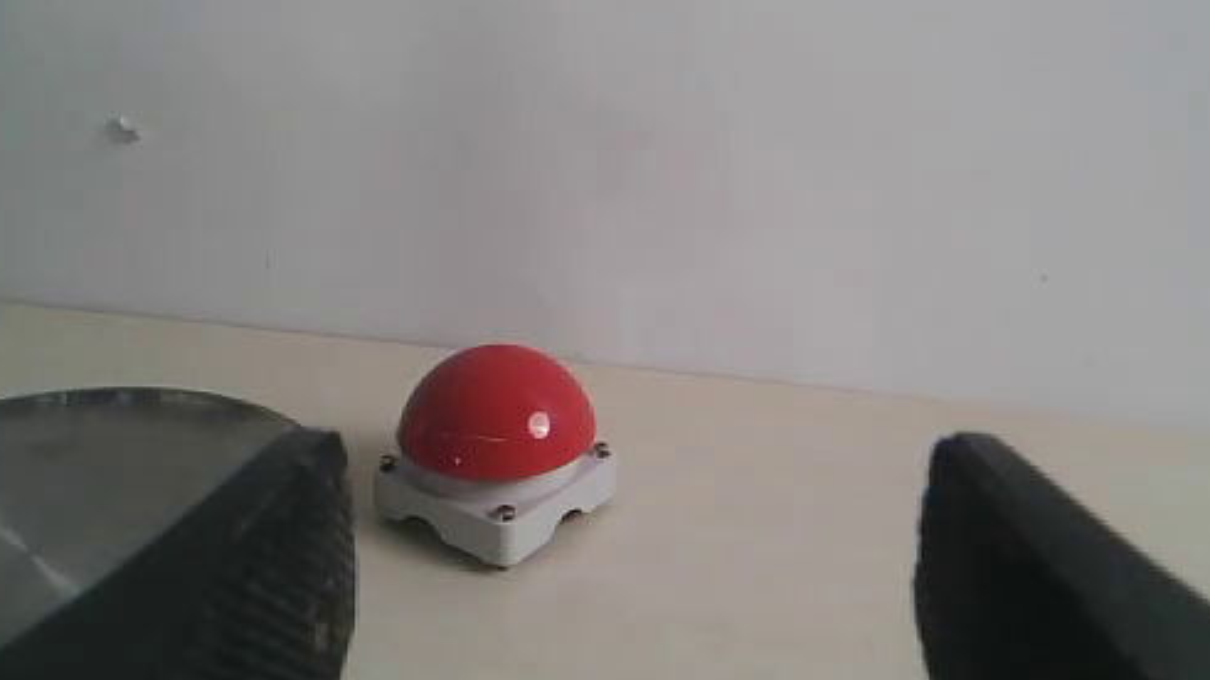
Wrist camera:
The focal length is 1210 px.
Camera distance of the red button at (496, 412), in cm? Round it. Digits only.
53
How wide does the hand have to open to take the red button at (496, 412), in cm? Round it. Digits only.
9
